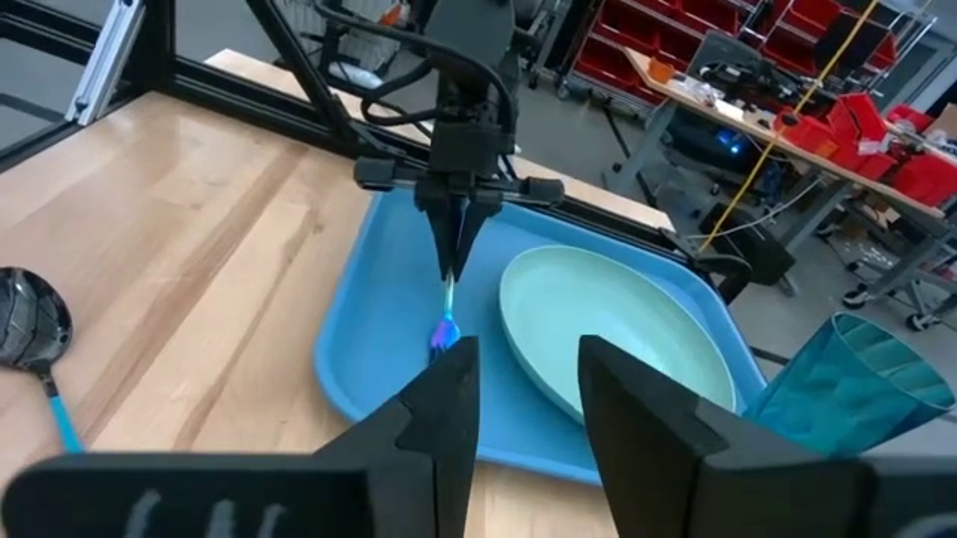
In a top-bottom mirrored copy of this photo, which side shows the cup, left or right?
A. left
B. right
B
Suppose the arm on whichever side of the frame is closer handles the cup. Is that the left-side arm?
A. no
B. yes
A
